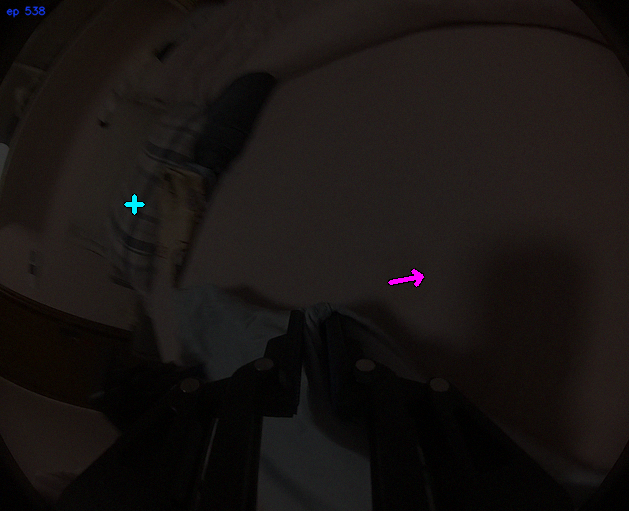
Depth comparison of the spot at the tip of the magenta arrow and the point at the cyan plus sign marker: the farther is the point at the cyan plus sign marker.
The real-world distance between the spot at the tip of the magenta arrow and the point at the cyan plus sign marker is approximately 746 millimetres.
